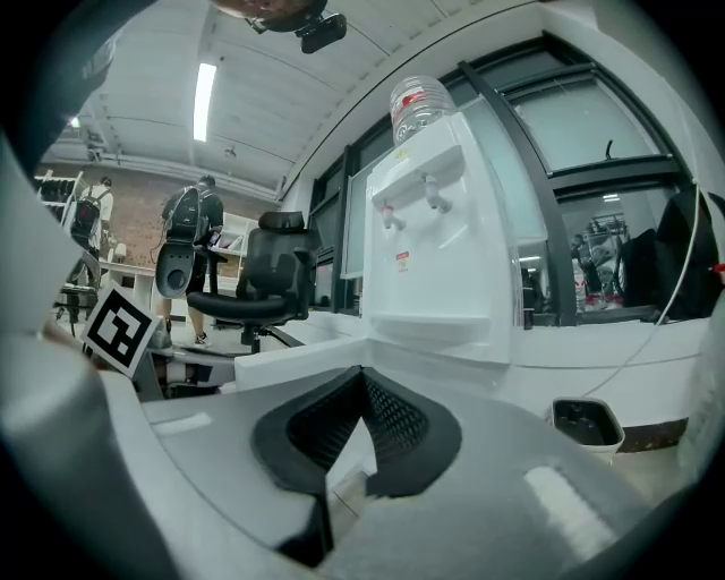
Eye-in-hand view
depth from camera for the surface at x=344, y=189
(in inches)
71.0 inches

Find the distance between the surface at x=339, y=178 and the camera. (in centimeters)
223.6 centimeters

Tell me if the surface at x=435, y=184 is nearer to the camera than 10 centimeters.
no

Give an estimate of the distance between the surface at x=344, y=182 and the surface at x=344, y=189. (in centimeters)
9.7 centimeters

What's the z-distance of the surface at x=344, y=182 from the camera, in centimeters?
181.3 centimeters

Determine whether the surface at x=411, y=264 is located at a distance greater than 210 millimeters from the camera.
yes

